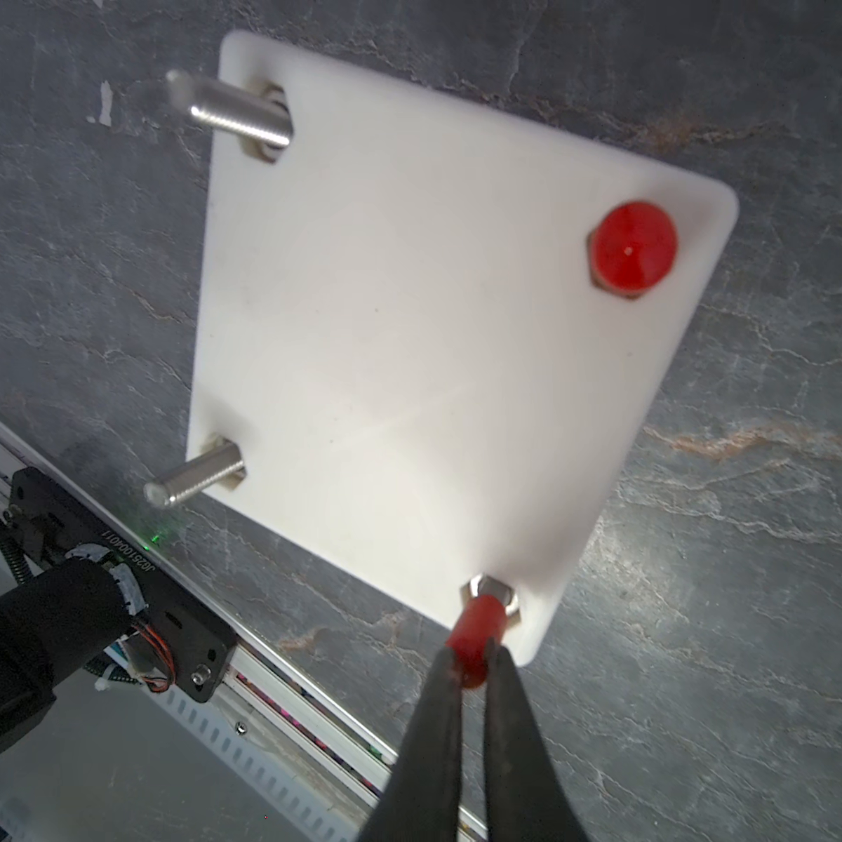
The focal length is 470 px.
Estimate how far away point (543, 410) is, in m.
0.097
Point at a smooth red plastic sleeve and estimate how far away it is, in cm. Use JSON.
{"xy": [480, 620], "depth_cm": 10.3}
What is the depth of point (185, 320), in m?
0.261
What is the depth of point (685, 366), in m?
0.189
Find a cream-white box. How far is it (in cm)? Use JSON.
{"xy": [411, 329], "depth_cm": 10.1}
